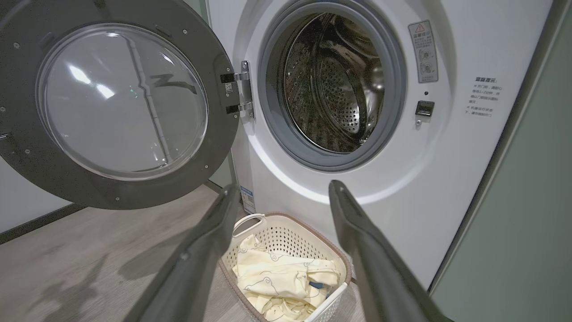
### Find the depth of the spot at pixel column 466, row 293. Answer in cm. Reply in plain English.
The z-distance from the camera to the spot at pixel column 466, row 293 is 36.6 cm.

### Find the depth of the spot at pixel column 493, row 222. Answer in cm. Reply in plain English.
The z-distance from the camera to the spot at pixel column 493, row 222 is 29.8 cm.

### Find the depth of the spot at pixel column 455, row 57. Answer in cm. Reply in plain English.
The z-distance from the camera to the spot at pixel column 455, row 57 is 25.6 cm.

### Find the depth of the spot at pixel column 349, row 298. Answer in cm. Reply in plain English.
The z-distance from the camera to the spot at pixel column 349, row 298 is 53.8 cm.

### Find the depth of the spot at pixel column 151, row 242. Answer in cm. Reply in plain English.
The z-distance from the camera to the spot at pixel column 151, row 242 is 74.4 cm.

